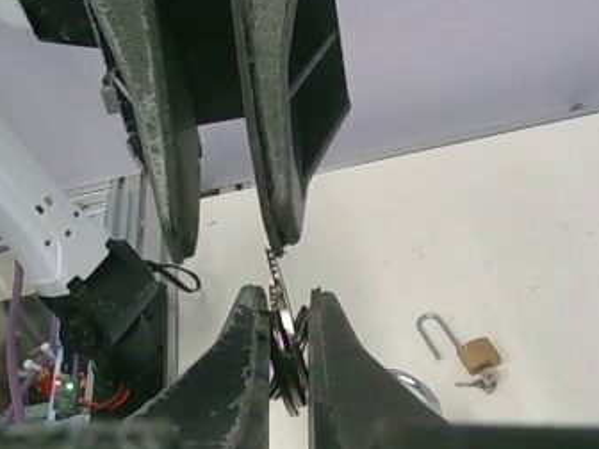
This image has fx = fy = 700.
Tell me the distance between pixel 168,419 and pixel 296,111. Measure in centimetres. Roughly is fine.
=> ~13 centimetres
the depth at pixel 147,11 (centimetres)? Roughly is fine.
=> ~17 centimetres
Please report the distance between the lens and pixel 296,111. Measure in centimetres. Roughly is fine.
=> ~20 centimetres
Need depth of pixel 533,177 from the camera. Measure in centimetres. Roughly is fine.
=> ~77 centimetres
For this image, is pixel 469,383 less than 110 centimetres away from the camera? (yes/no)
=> yes
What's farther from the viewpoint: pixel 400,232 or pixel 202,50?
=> pixel 400,232
